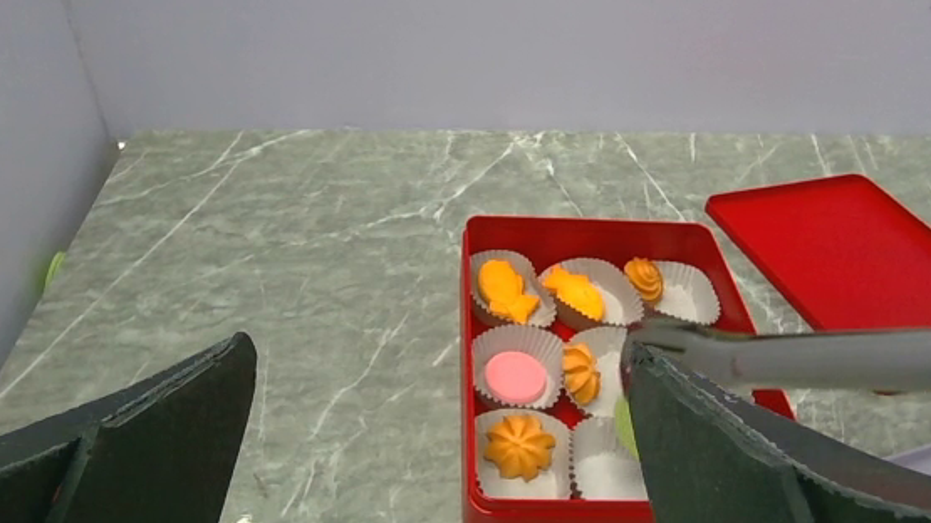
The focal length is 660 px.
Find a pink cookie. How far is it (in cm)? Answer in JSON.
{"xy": [514, 374], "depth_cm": 47.6}
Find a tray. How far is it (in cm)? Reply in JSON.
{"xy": [849, 257], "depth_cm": 60.5}
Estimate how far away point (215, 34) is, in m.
0.653
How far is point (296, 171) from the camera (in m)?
0.661
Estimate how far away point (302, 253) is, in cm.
57.0
